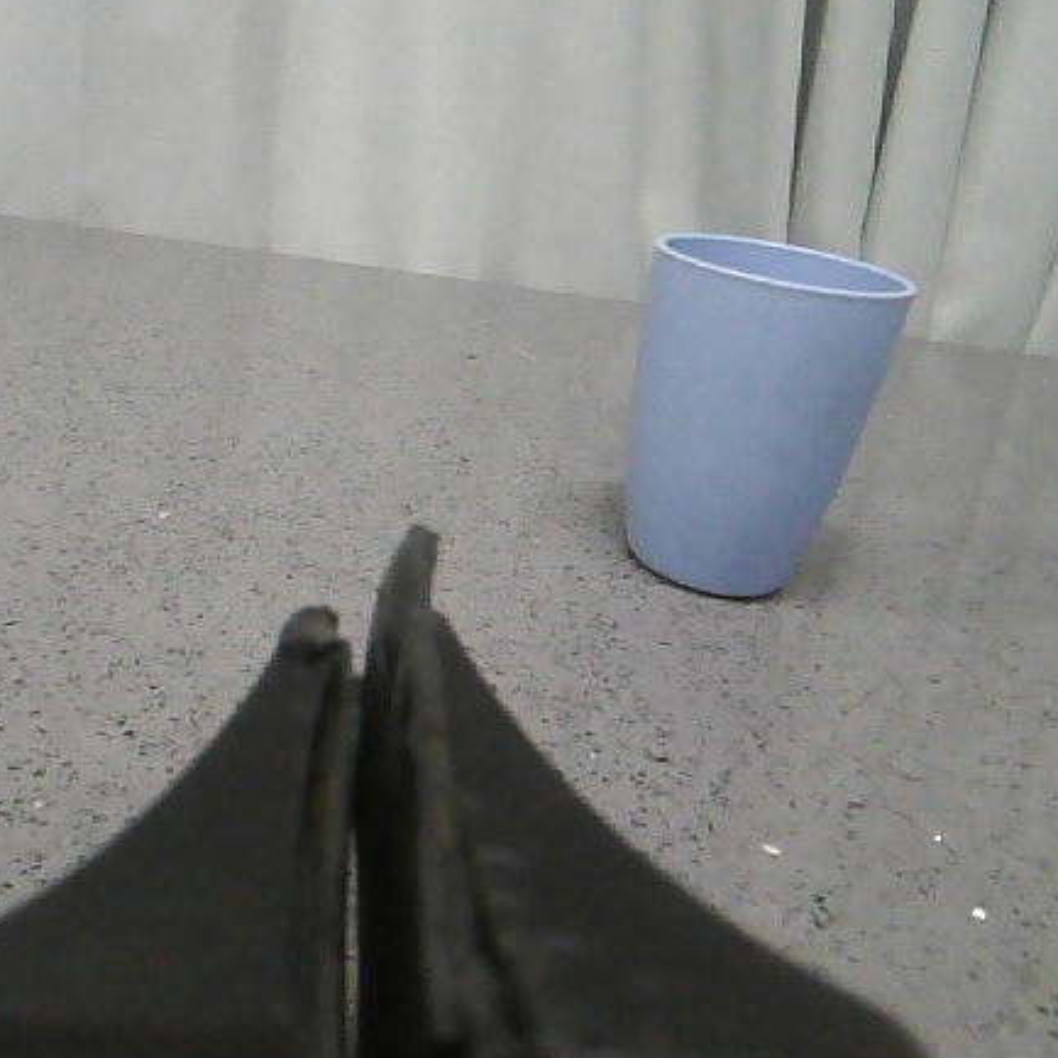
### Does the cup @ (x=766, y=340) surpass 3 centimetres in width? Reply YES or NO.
YES

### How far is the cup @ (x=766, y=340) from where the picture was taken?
The camera is 34.9 centimetres from the cup @ (x=766, y=340).

